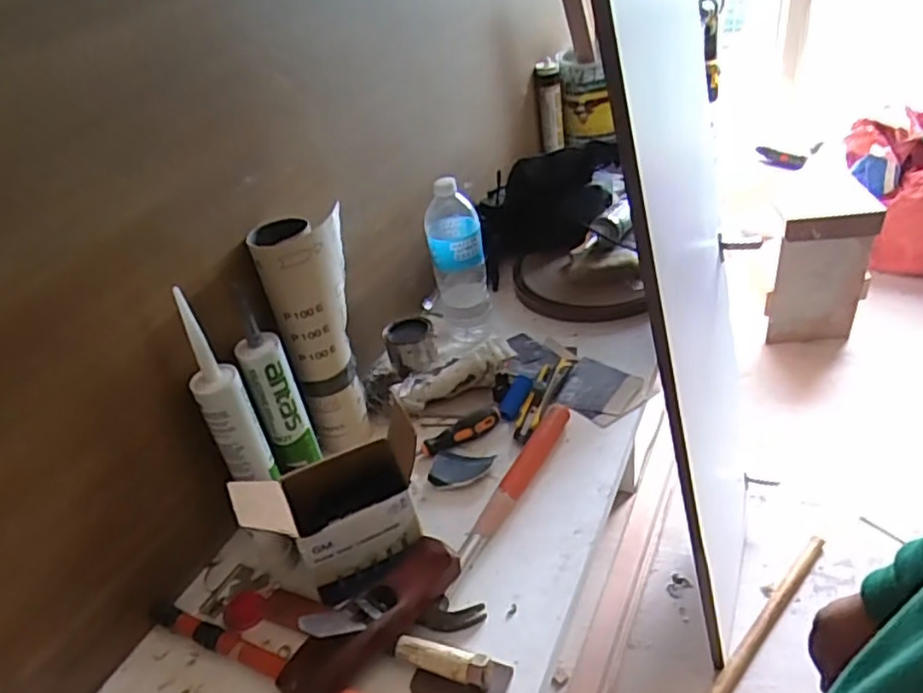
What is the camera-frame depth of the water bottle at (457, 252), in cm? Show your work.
Edge pixels: (445, 176), (466, 327)
Physical size across the line of sight: about 22.7 cm
Size in pixels = sqrt((466 - 445)^2 + (327 - 176)^2) = 152 px
Focal length: about 670 px
Depth = focal length * physical size / size in pixels = 670 * 22.7 / 152 = 100.1 cm
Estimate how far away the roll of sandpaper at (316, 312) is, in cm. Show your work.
Edge pixels: (289, 216), (351, 448)
Physical size across the line of sight: about 29.9 cm
Size in pixels = sqrt((351 - 289)^2 + (448 - 216)^2) = 240 px
Depth = focal length * physical size / size in pixels = 670 * 29.9 / 240 = 83.5 cm
